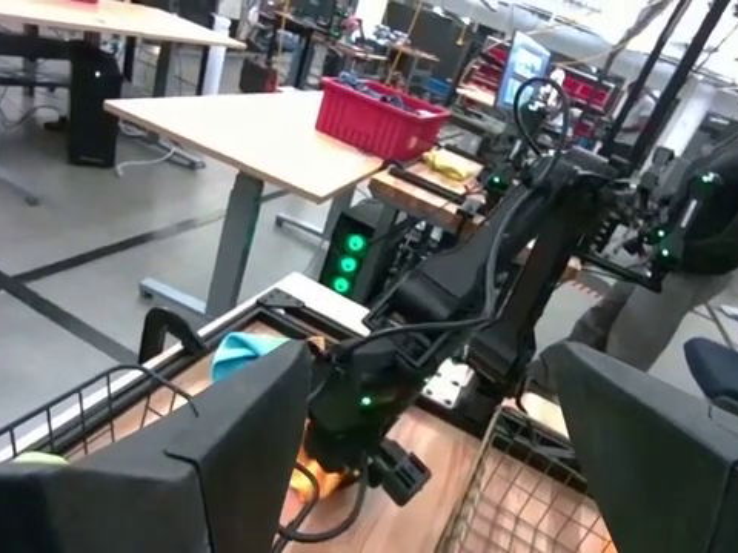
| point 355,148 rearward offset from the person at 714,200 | 0.41 m |
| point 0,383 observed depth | 1.59 m |
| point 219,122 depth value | 1.76 m |
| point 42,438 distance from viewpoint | 0.50 m |
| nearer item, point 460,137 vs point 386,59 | point 460,137 |
